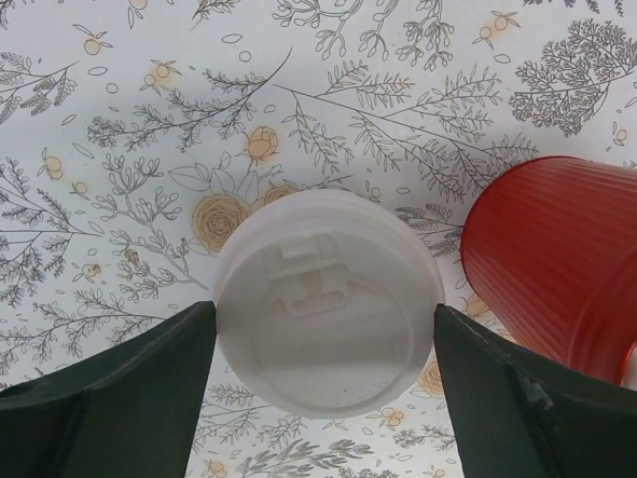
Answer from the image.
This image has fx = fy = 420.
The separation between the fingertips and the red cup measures 9.8 cm.
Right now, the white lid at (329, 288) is 1.1 cm from the gripper tips.
